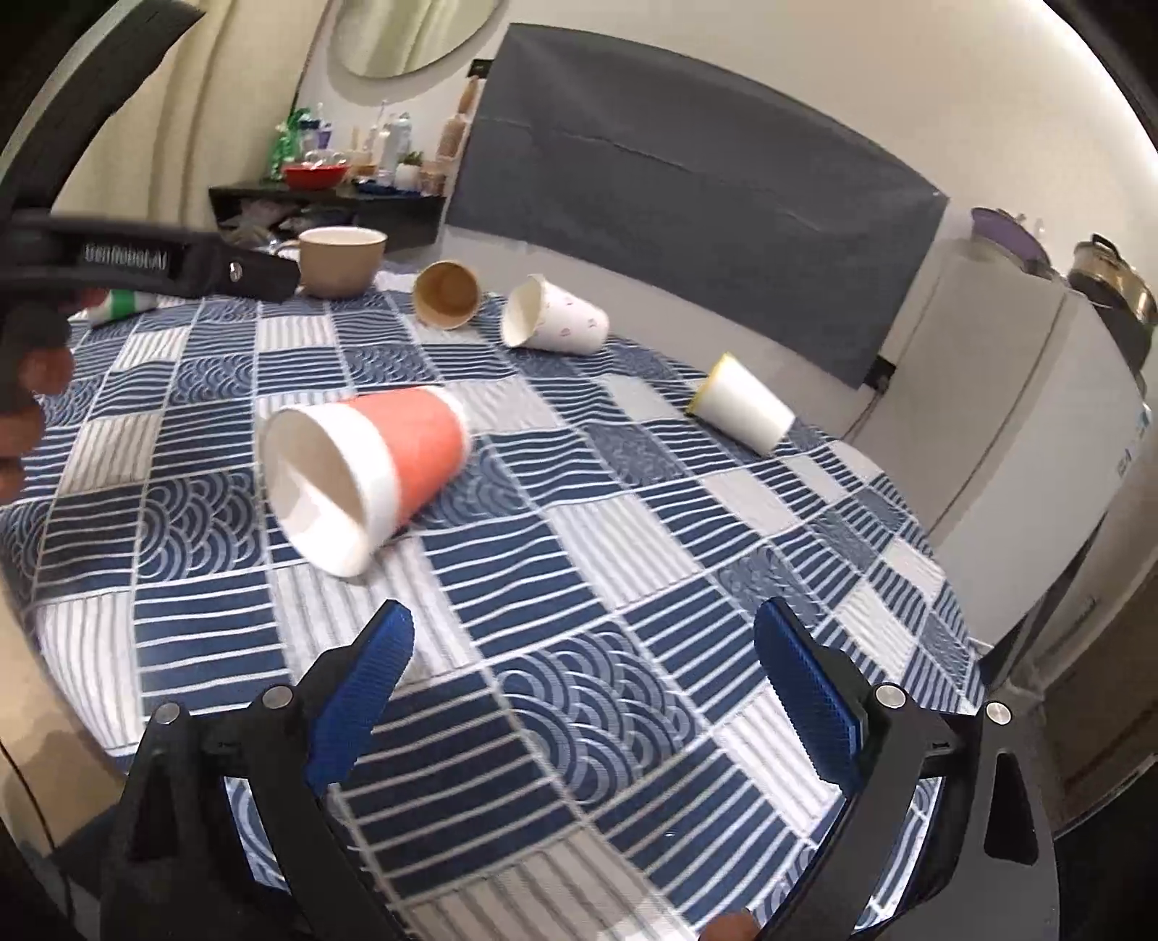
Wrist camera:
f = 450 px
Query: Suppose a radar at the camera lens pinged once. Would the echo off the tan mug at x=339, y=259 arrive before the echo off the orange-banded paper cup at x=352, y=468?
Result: no
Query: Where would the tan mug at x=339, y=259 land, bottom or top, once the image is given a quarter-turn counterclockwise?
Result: bottom
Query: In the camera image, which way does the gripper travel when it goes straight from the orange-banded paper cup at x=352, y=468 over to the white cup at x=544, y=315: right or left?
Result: right
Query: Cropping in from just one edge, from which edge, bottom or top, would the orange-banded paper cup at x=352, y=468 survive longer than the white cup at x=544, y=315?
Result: top
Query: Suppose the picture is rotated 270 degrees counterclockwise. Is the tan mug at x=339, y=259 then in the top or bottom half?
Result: top
